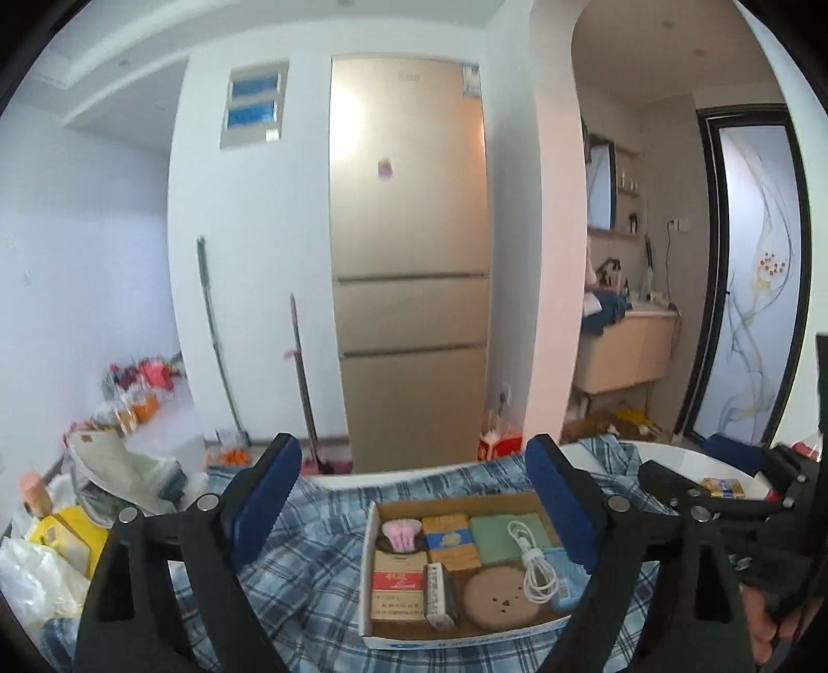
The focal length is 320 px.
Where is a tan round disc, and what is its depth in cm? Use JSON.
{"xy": [499, 600], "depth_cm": 23.4}
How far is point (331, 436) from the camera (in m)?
1.708
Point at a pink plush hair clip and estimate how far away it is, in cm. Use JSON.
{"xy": [401, 532], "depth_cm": 31.9}
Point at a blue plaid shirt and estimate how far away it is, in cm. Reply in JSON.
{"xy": [310, 559], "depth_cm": 29.2}
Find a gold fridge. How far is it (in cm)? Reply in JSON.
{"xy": [408, 310], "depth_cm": 103.8}
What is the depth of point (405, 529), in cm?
32.3
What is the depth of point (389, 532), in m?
0.324
